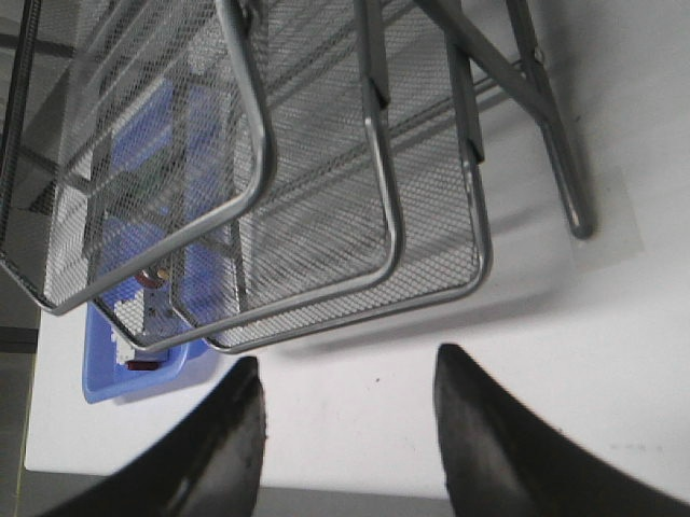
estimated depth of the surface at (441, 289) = 0.25 m
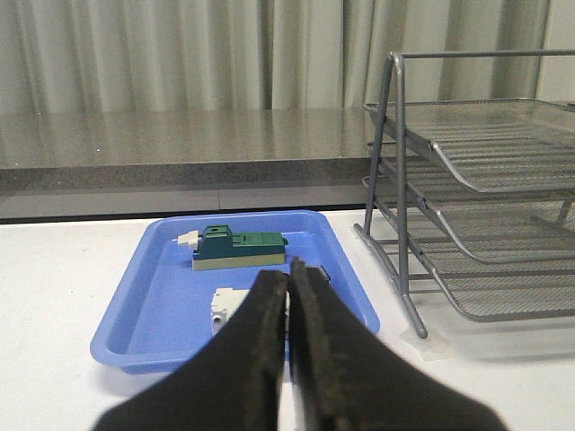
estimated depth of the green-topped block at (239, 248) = 0.57 m
